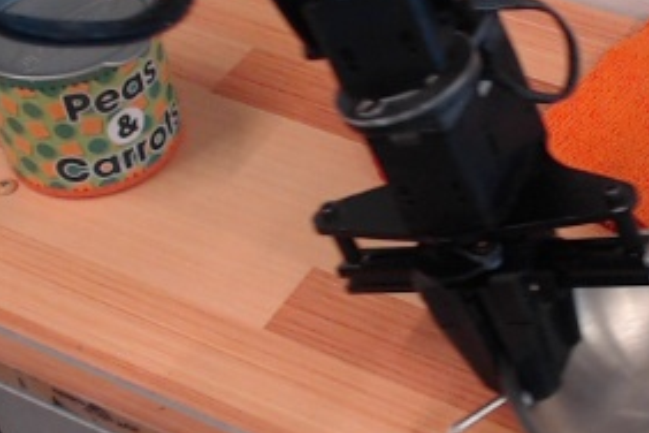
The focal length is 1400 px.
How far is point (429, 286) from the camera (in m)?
0.401
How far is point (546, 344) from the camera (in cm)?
40.2
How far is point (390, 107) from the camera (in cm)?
35.8
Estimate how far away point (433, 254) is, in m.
0.405
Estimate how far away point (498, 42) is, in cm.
38.7
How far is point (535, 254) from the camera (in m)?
0.390
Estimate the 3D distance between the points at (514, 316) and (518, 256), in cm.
1.8
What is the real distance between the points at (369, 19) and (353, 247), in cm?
9.5
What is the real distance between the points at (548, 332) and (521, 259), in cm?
2.5
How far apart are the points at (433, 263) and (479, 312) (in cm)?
2.3
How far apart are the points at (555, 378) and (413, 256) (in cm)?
5.5
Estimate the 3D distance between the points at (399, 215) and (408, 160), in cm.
3.1
